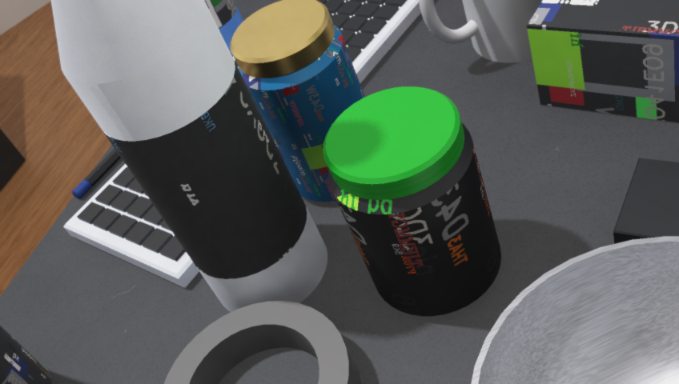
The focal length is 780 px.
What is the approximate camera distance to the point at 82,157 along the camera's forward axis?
7.299 ft

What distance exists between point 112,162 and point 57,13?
0.294 metres

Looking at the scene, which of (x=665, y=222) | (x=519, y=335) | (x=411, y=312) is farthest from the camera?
(x=411, y=312)

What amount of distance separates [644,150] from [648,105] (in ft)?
0.097

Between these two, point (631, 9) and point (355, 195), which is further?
point (631, 9)

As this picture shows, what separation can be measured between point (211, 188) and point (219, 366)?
113 millimetres

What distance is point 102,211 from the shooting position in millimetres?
573

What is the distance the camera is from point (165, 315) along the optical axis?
0.502 meters

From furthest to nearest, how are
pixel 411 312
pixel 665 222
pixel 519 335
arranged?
pixel 411 312
pixel 665 222
pixel 519 335

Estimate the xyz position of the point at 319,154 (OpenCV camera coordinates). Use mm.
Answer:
(-12, -24, 490)

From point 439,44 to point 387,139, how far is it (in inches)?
10.12

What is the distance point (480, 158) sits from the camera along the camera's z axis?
0.513m

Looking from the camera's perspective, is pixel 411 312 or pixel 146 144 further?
pixel 411 312

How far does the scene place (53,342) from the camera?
517 millimetres

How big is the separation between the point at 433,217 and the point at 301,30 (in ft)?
0.480

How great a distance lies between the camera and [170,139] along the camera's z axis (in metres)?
0.376

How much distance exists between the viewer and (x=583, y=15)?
18.68 inches

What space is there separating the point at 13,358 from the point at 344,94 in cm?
24.9

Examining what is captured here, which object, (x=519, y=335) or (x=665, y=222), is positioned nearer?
(x=519, y=335)

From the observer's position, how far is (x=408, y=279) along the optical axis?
41.0 centimetres

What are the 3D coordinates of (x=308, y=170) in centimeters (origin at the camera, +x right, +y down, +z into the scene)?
(-2.0, -1.4, 50.1)

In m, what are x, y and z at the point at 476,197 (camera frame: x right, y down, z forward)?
(0.069, 0.003, 0.394)

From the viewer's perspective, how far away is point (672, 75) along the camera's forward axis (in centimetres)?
45.8
